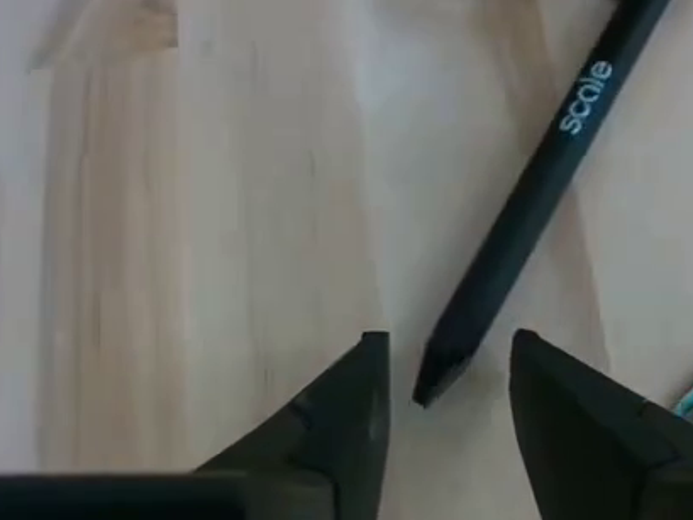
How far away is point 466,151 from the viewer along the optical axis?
0.124 meters

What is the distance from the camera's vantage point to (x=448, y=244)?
0.120m

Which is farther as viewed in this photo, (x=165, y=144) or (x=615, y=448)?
(x=165, y=144)

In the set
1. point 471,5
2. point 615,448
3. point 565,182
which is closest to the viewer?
point 615,448

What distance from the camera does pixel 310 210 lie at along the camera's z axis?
128 mm

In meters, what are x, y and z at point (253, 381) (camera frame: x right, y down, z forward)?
(-0.020, 0.026, 0.121)

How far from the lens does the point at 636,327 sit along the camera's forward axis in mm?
108

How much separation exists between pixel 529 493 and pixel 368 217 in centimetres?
6.7

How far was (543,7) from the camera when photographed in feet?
0.424

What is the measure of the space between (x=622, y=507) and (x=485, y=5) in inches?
4.57

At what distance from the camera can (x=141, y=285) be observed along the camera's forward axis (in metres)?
0.132

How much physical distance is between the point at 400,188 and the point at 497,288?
1.28 inches

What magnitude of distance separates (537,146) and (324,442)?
3.43 inches

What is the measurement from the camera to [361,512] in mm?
74

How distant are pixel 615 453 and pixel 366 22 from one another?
114 millimetres

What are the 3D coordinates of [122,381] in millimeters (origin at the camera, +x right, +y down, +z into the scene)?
(-49, 27, 127)

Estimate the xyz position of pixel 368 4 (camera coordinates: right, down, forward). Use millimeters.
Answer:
(6, -64, 138)

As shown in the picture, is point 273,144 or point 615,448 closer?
point 615,448

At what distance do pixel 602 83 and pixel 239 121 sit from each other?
8.3 cm

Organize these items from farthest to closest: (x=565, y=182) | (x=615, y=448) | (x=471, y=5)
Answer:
(x=471, y=5) → (x=565, y=182) → (x=615, y=448)

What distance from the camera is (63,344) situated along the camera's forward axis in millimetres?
132

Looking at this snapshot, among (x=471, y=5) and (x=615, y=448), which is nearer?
(x=615, y=448)

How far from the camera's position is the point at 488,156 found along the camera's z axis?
123 millimetres
